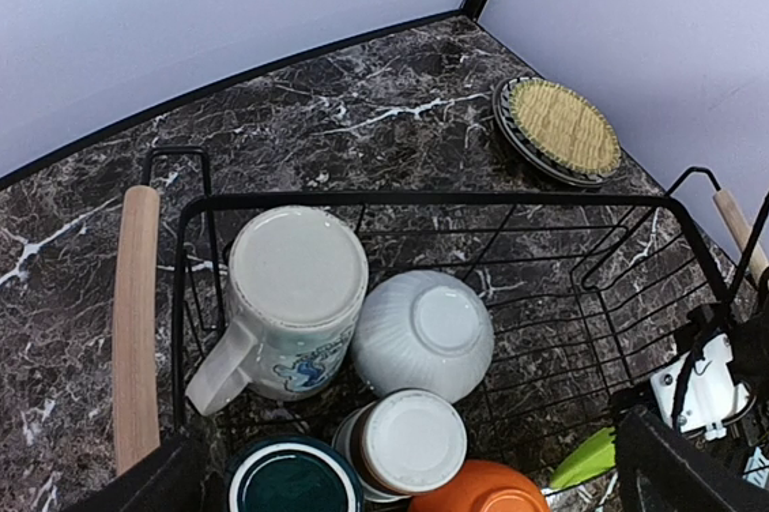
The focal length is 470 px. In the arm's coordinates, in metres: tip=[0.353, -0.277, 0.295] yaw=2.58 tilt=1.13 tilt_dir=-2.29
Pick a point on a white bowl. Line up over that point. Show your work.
White bowl: at (423, 331)
Where the gripper would land: (320, 487)
Gap right in the picture: about 0.067 m
Gap up in the picture: about 0.114 m
Picture right, in the arm's axes = (cos(yaw), sin(yaw)) = (cos(2.58), sin(2.58)) = (-0.846, 0.533)
Picture up, in the arm's axes = (-sin(yaw), cos(yaw)) = (-0.533, -0.846)
Move = gap right * picture right + gap up * picture up = 0.067 * (-0.846, 0.533) + 0.114 * (-0.533, -0.846) = (-0.117, -0.061) m
New position = tip + move = (0.353, -0.277) + (-0.117, -0.061) = (0.236, -0.338) m
Length of the move = sqrt((-0.117)^2 + (-0.061)^2) = 0.132 m
Already lined up (within 0.02 m)? 0.132 >= 0.02, so no
